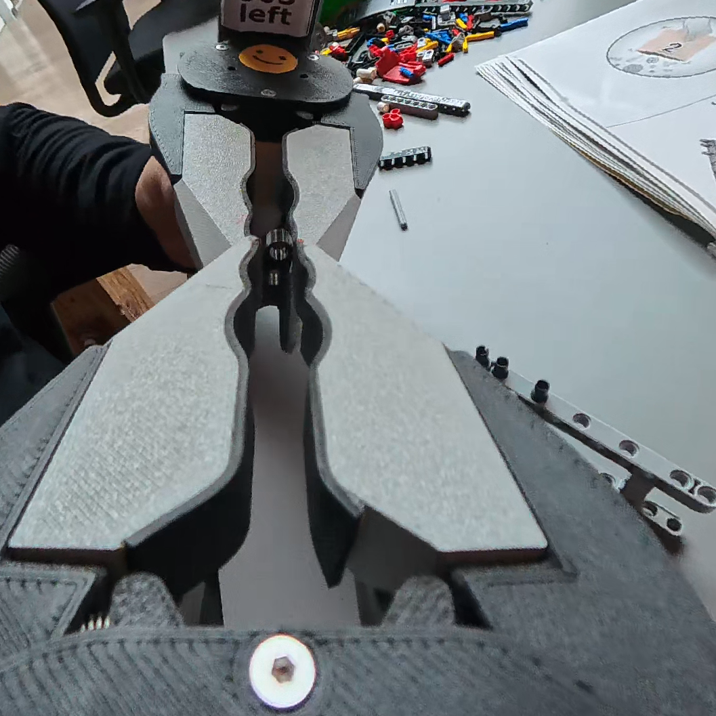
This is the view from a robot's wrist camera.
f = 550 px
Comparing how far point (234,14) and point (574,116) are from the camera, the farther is point (574,116).
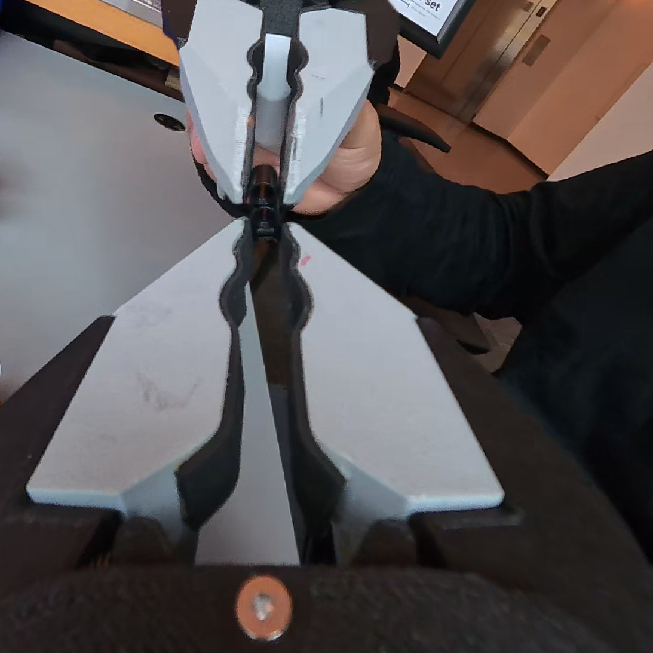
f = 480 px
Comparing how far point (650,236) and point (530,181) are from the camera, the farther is point (530,181).
